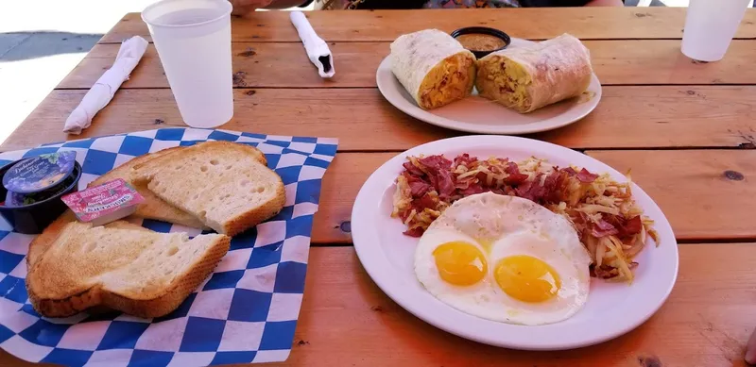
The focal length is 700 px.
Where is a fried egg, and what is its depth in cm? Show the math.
Pixel: (504, 260)
Edges: (419, 241), (589, 279)
Apparent span = √((589 − 419)² + (279 − 241)²) = 174 px
True span ≈ 13.8 cm
Depth = focal length × true span / apparent span = 700 × 13.8 / 174 = 55.5 cm
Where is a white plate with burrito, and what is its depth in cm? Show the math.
Pixel: (489, 108)
Edges: (384, 95), (590, 112)
Apparent span = √((590 − 384)² + (112 − 95)²) = 207 px
True span ≈ 23.4 cm
Depth = focal length × true span / apparent span = 700 × 23.4 / 207 = 79.1 cm
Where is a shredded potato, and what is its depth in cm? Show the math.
Pixel: (542, 187)
Edges: (399, 175), (656, 232)
Apparent span = √((656 − 399)² + (232 − 175)²) = 263 px
True span ≈ 22.9 cm
Depth = focal length × true span / apparent span = 700 × 22.9 / 263 = 61.0 cm
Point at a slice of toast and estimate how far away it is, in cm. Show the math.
Pixel: (117, 268)
Edges: (26, 275), (219, 260)
Apparent span = √((219 − 26)² + (275 − 260)²) = 194 px
True span ≈ 15.4 cm
Depth = focal length × true span / apparent span = 700 × 15.4 / 194 = 55.6 cm
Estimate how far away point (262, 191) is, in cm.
65.3
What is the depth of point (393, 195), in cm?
64.2
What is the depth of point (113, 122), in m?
0.794
